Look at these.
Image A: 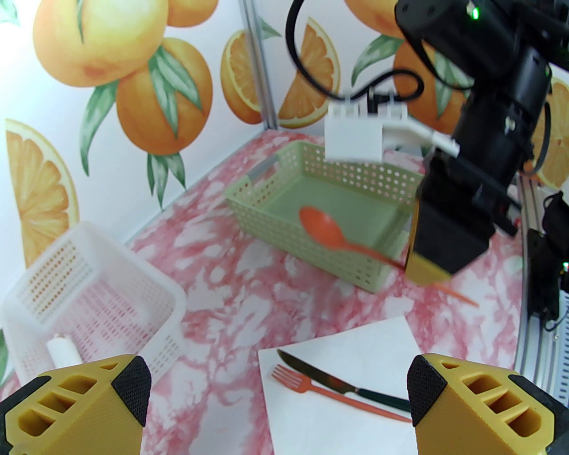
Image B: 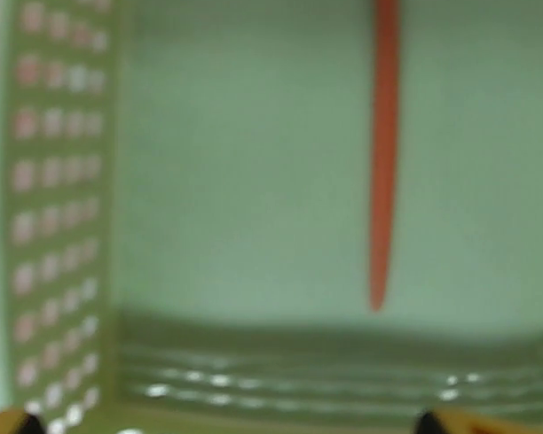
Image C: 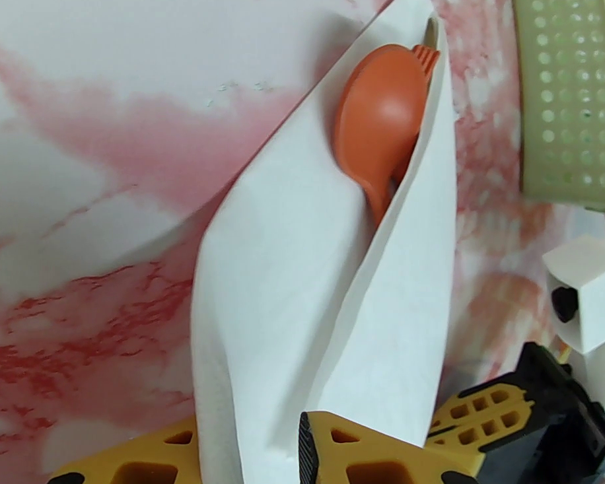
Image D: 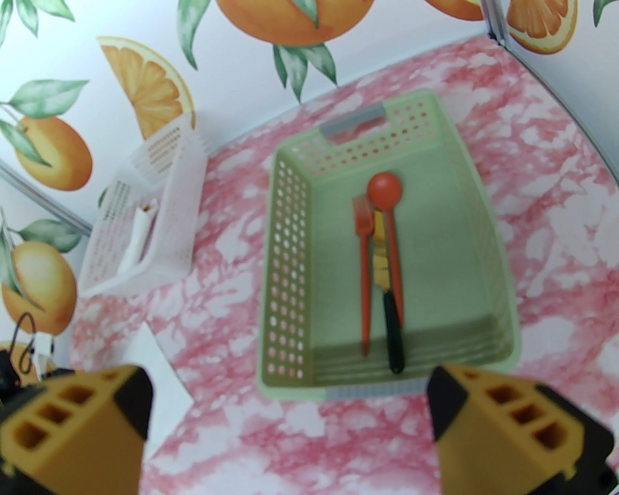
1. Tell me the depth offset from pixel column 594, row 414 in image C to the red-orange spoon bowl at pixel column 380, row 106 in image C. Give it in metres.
-0.048
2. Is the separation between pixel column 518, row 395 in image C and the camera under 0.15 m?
No
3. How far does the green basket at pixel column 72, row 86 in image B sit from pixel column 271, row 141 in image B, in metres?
0.075
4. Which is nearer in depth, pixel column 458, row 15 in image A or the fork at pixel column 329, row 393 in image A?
pixel column 458, row 15 in image A
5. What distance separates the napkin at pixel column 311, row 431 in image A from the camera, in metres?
0.274
